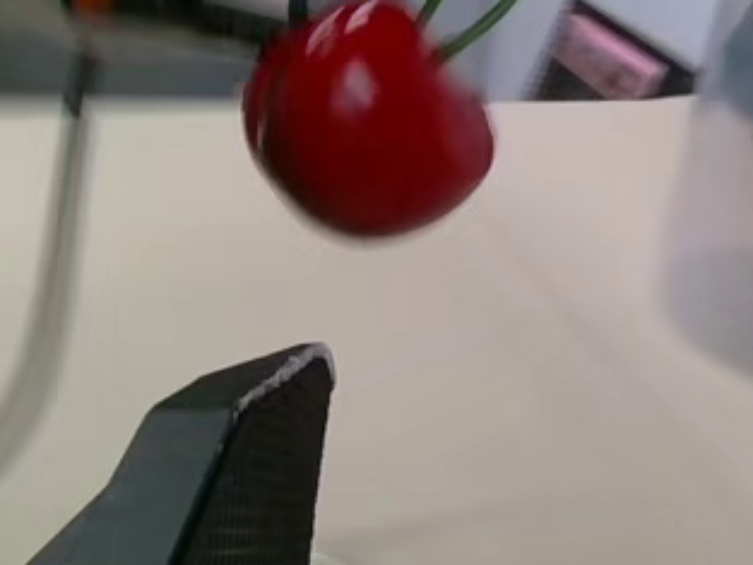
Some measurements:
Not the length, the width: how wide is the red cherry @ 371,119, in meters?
0.029
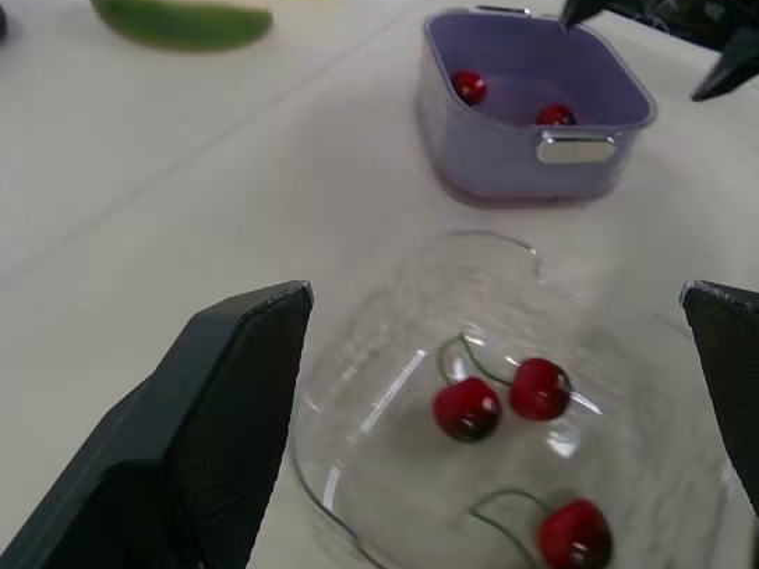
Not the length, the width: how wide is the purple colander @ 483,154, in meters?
0.163
